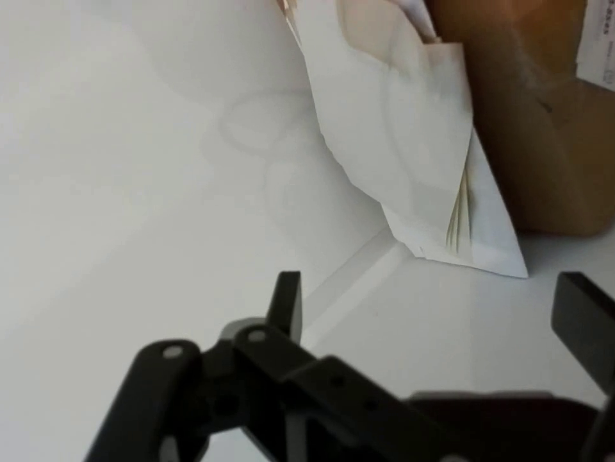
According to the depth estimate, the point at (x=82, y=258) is 40 centimeters from the camera.
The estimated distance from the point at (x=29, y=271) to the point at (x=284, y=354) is 35 centimeters.
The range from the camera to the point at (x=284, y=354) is 11 centimeters.
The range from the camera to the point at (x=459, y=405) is 9 centimeters.
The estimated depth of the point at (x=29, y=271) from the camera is 39 centimeters.
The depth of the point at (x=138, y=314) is 42 centimeters.
